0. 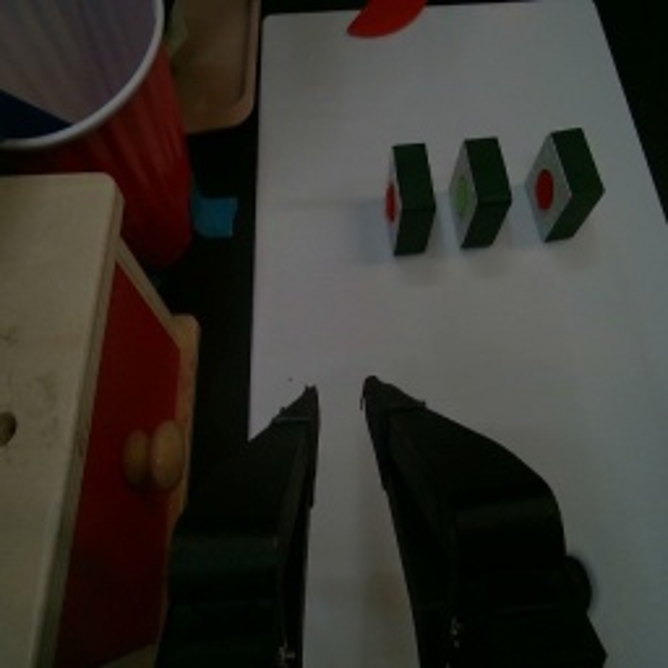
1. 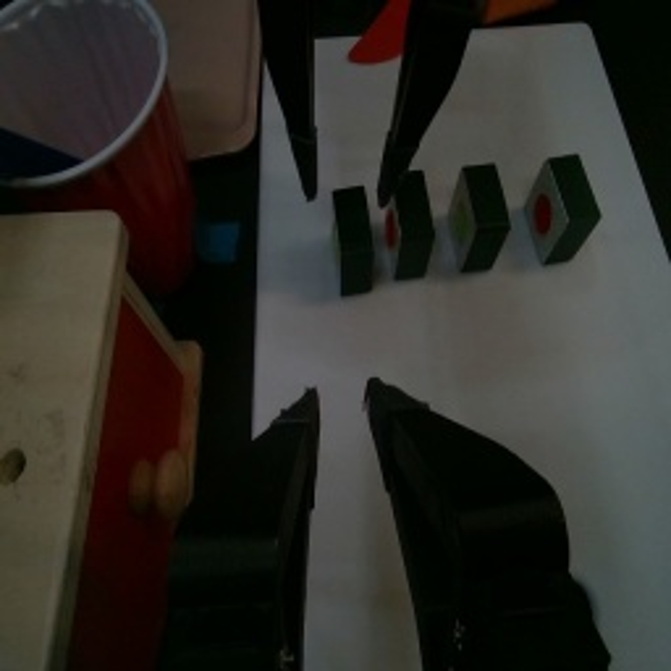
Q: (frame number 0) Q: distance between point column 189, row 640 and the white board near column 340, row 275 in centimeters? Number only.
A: 20.0
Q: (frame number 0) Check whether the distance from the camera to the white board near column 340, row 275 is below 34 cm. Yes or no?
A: yes
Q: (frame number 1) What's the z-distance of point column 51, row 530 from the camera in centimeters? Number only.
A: 12.0
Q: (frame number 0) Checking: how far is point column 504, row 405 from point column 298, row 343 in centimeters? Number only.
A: 12.1
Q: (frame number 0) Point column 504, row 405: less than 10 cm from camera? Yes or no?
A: no
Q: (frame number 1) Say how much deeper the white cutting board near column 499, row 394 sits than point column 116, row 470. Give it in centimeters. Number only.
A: 7.8
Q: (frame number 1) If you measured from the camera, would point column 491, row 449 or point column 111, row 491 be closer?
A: point column 491, row 449
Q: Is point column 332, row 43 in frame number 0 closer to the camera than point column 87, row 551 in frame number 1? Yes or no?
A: no
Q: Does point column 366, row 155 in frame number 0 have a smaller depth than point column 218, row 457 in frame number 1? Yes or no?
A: no
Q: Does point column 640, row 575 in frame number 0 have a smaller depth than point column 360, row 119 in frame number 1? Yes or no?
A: yes
